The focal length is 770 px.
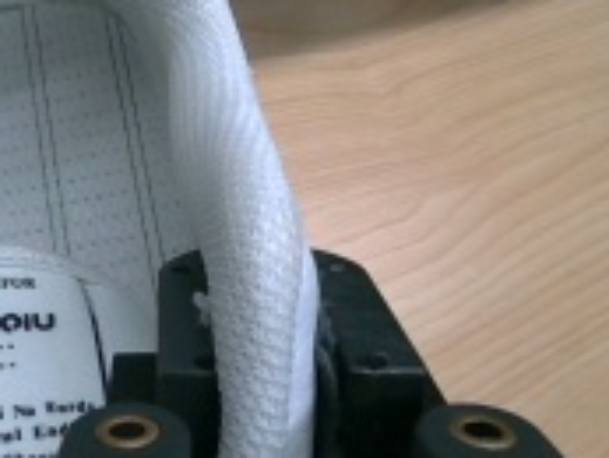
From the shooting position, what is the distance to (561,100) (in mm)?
369

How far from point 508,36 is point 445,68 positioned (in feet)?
0.16

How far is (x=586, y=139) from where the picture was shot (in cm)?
36.1

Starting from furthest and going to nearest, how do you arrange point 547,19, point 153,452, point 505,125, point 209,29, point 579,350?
point 547,19
point 505,125
point 579,350
point 209,29
point 153,452

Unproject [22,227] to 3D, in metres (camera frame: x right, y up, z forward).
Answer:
(-0.055, 0.001, 0.144)

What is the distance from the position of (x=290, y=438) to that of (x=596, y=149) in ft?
1.03

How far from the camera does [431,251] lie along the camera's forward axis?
28.8 centimetres

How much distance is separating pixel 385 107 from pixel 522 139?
6.5 centimetres

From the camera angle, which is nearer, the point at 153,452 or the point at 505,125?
the point at 153,452

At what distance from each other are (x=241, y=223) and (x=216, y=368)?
1.6cm

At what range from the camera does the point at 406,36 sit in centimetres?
34.5

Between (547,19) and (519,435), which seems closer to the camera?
(519,435)

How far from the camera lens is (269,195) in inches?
3.40

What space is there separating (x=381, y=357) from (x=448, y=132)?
0.829 ft

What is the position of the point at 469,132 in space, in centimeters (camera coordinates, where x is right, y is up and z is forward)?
(6.5, 3.8, 33.1)

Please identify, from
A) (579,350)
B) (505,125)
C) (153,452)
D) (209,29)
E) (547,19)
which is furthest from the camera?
(547,19)

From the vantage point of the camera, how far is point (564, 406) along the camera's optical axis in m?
0.28

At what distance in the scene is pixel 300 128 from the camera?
0.29 meters

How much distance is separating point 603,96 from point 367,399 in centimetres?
33.8

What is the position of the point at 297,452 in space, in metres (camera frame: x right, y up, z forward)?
(-0.001, -0.023, 0.078)

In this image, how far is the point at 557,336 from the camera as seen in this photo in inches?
11.55

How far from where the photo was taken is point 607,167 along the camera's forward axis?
0.36 m
